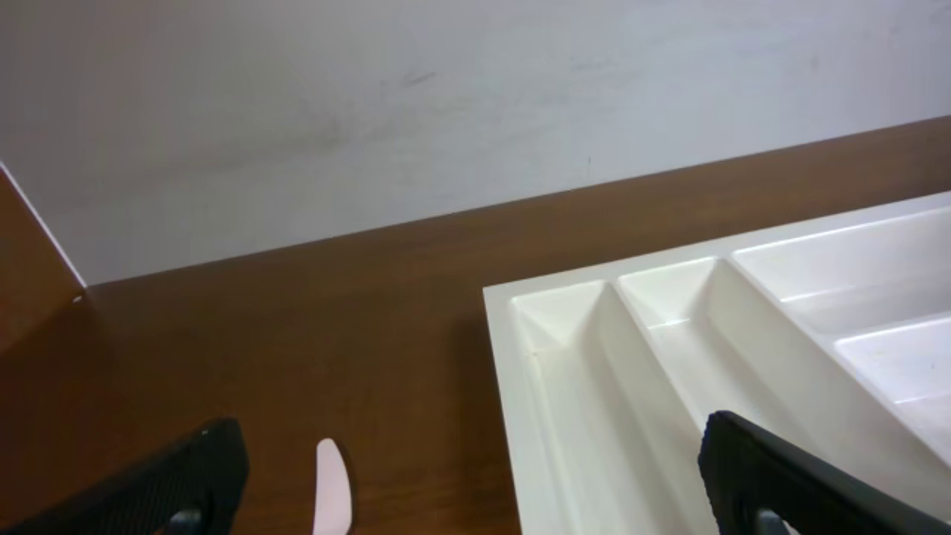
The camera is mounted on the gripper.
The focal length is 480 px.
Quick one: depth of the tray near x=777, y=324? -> about 28.4 cm
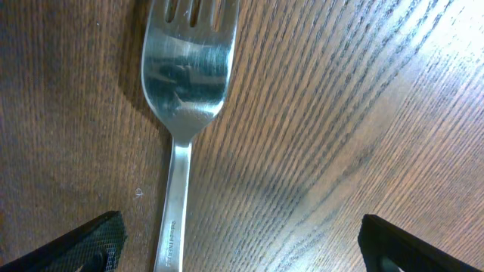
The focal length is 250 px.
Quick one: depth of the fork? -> about 8.3 cm
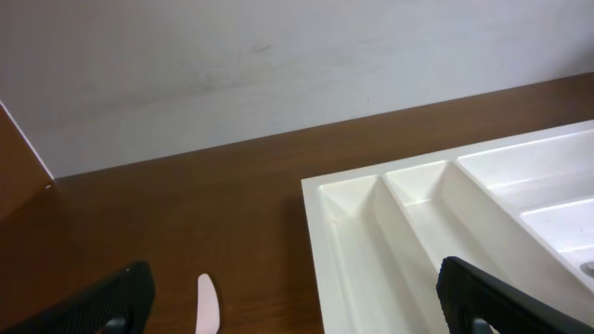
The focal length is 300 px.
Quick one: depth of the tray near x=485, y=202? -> about 28.3 cm
